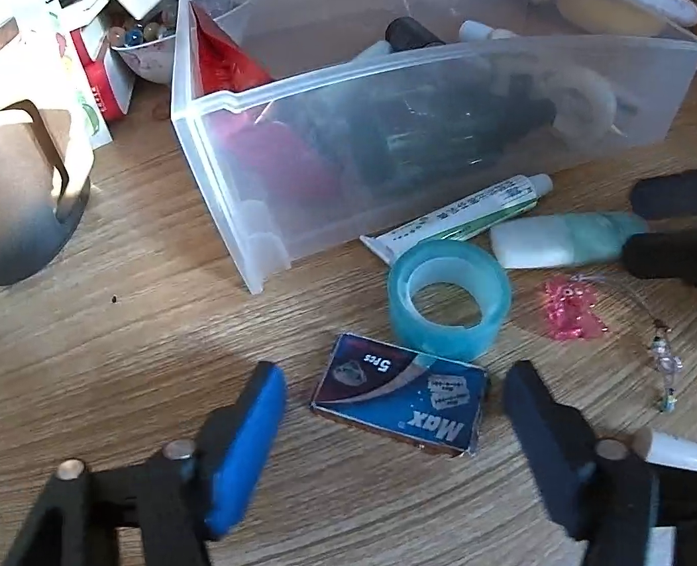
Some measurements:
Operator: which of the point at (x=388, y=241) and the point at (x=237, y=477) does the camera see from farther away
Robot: point at (x=388, y=241)
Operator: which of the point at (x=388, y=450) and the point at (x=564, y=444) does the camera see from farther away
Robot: point at (x=388, y=450)
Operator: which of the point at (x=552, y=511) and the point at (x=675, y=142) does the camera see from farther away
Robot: point at (x=675, y=142)
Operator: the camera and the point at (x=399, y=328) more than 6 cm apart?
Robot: Yep.
